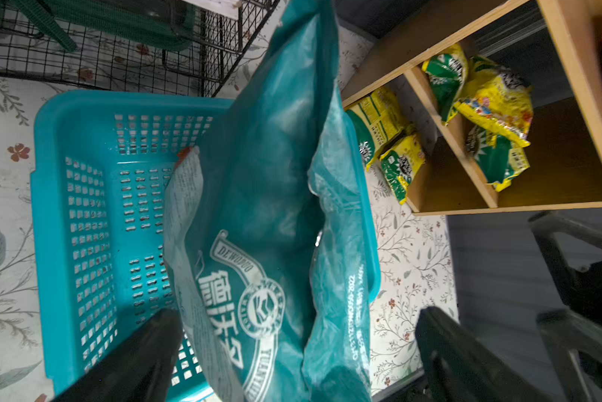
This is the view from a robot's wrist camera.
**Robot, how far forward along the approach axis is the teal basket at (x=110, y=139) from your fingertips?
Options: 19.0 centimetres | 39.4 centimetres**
19.0 centimetres

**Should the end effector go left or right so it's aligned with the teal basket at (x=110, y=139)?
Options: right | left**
left

